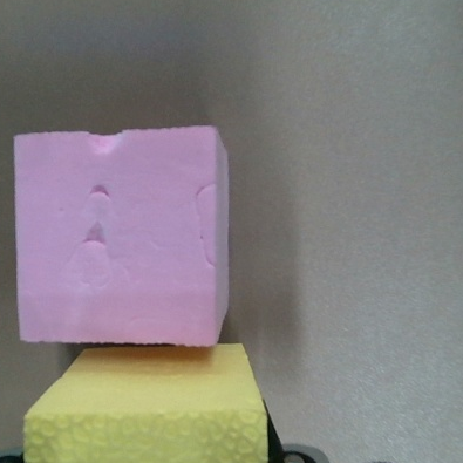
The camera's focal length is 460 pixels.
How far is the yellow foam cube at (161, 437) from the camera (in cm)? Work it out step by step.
Real span ~ 5.9 cm
Endpoints: (25, 437), (266, 437)
Span in the image = 266 - 25 = 241 px
Depth = focal length * real span / span in the image = 460 * 5.9 / 241 = 11.3 cm
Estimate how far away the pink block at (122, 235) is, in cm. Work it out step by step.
Real span ~ 5.7 cm
Endpoints: (120, 134), (125, 341)
Span in the image = sqrt((125 - 120)**2 + (341 - 134)**2) = 207 px
Depth = focal length * real span / span in the image = 460 * 5.7 / 207 = 12.7 cm
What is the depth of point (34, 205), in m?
0.126
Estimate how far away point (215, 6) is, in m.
0.179
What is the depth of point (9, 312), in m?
0.200
